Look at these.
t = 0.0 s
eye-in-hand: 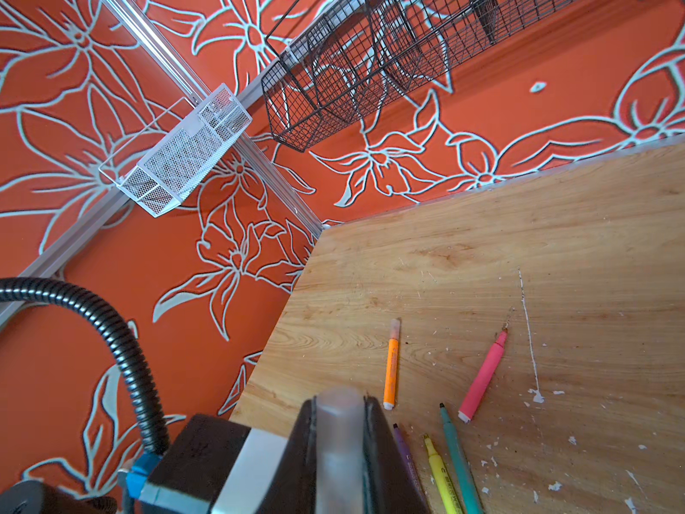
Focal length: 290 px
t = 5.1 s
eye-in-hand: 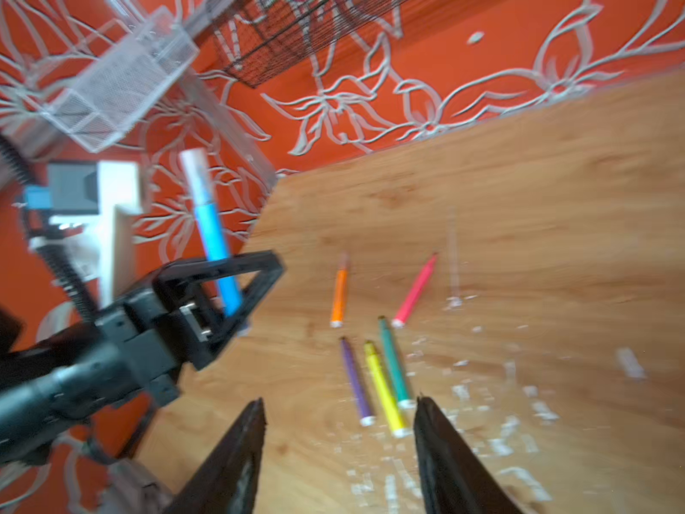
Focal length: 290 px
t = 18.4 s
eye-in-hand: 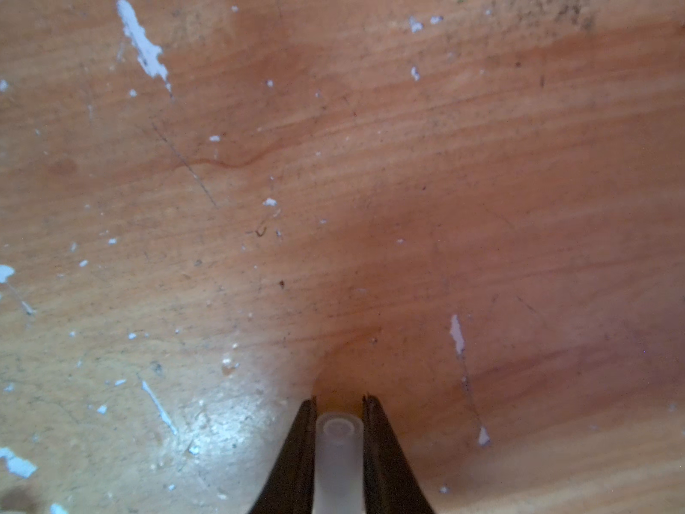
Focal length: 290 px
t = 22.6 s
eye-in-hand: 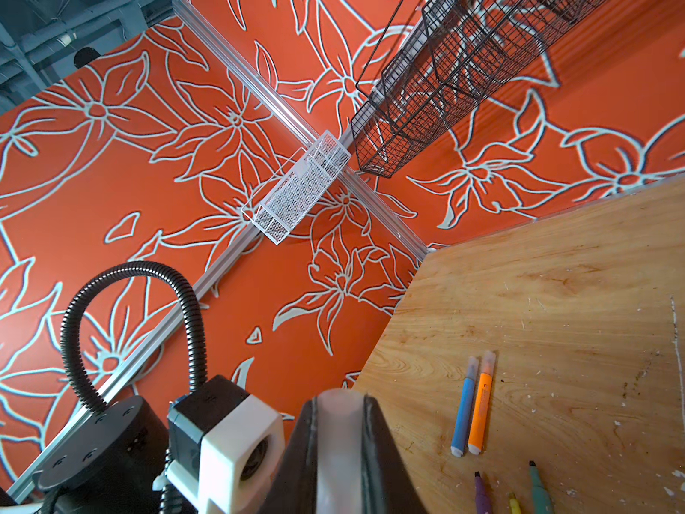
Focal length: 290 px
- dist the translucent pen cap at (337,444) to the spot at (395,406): 525 millimeters
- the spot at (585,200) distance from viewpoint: 516 millimeters
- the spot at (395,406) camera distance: 543 millimeters
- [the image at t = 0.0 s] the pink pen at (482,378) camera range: 363 millimeters
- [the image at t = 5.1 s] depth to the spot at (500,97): 546 millimeters
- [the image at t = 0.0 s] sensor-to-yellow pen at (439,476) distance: 330 millimeters
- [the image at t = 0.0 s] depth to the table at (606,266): 365 millimeters
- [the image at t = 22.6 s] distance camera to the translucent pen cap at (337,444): 74 millimeters
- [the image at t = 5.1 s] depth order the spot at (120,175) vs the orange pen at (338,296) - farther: the orange pen at (338,296)
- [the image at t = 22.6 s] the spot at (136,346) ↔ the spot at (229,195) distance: 374 millimeters
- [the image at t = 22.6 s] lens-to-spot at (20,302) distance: 543 millimeters
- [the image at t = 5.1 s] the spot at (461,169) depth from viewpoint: 525 millimeters
